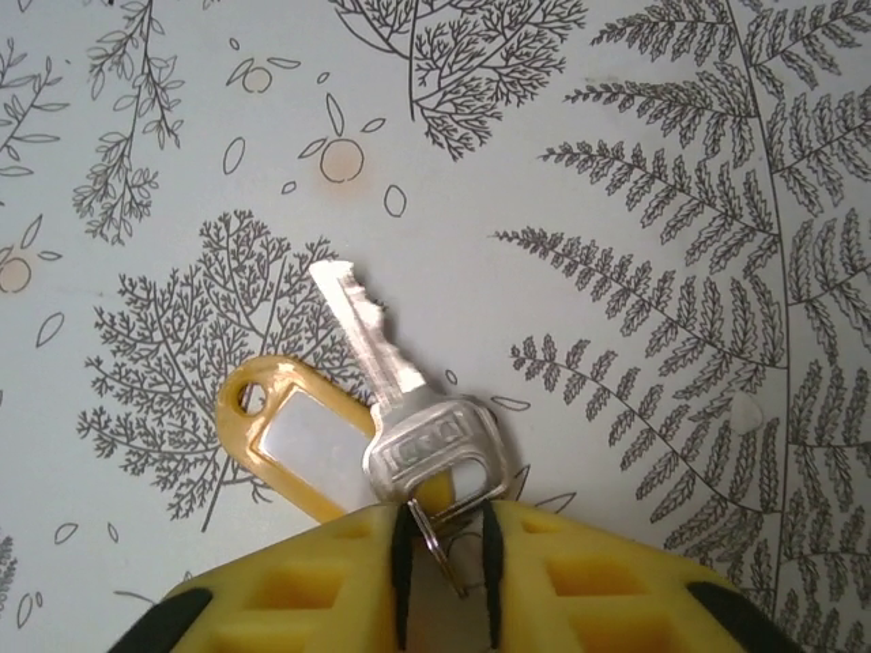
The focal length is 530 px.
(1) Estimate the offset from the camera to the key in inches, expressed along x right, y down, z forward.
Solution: (-0.1, 0.8, 3.9)
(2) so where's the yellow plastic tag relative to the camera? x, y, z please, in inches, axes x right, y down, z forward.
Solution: (-1.0, 0.9, 3.9)
